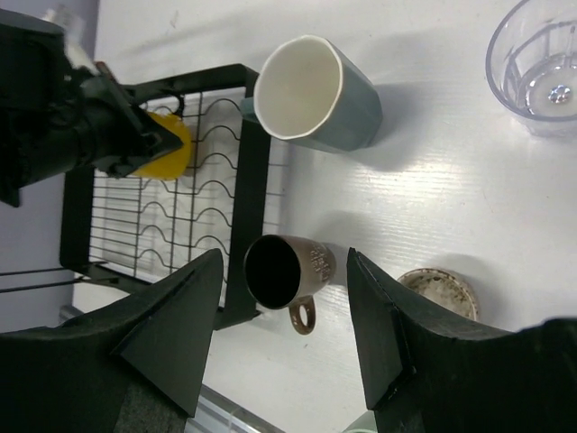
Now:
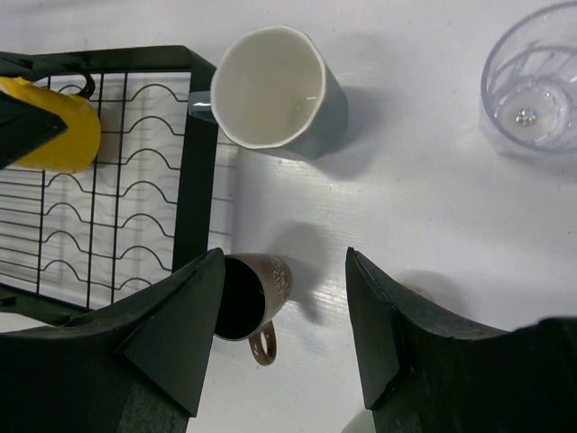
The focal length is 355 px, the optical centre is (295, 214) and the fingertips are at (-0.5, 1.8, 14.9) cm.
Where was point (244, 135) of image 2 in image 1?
[279, 129]
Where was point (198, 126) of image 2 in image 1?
[253, 130]
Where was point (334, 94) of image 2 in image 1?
[358, 87]
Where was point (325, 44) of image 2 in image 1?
[362, 49]
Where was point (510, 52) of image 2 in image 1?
[521, 32]
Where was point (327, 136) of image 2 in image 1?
[358, 128]
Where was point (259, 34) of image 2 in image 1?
[291, 44]
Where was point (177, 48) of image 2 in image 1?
[236, 66]
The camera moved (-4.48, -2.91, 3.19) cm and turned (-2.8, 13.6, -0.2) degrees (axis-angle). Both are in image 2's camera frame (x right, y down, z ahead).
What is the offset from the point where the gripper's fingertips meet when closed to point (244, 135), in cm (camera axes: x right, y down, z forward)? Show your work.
Same point in image 1: (279, 129)
Lens distortion: small
With the camera's turn undone = (279, 129) rotated by (2.8, -13.6, 0.2) degrees = (192, 106)
Parallax in x = 192 - 244 = -52 px
Pixels from centre = 192 - 295 = -103 px
Depth = (focal length × move right - pixels from centre × move ahead) / parallax = (355 × (-4.48) - (-103) × 3.19) / (-52) = (-1590.4 - (-328.57)) / (-52) = -1261.83 / (-52) = 24.3 cm
Right of the camera = (x - centre x) × depth / focal length = (244 - 295) × 24.3 / 355 = -3.5 cm
Down from the camera = (y - centre y) × depth / focal length = (135 - 214) × 24.3 / 355 = -5.4 cm
Offset = (right, down, depth) - fingertips = (-3.5, -5.4, 24.3) - (-0.5, 1.8, 14.9) = (-3.0, -7.2, 9.4) cm
If I closed now, would that point be between the fingertips? no
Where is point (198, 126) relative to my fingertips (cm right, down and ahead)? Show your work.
Same point in image 1: (253, 130)
Lens distortion: small
With the camera's turn undone = (253, 130) rotated by (2.8, -13.6, 0.2) degrees = (162, 105)
Parallax in x = 162 - 198 = -36 px
Pixels from centre = 162 - 295 = -133 px
Depth = (focal length × move right - pixels from centre × move ahead) / parallax = (355 × (-4.48) - (-133) × 3.19) / (-36) = (-1590.4 - (-424.27)) / (-36) = -1166.13 / (-36) = 32.4 cm
Right of the camera = (x - centre x) × depth / focal length = (198 - 295) × 32.4 / 355 = -8.9 cm
Down from the camera = (y - centre y) × depth / focal length = (126 - 214) × 32.4 / 355 = -8.0 cm
Offset = (right, down, depth) - fingertips = (-8.9, -8.0, 32.4) - (-0.5, 1.8, 14.9) = (-8.4, -9.8, 17.5) cm
If I closed now, would that point be between the fingertips? no
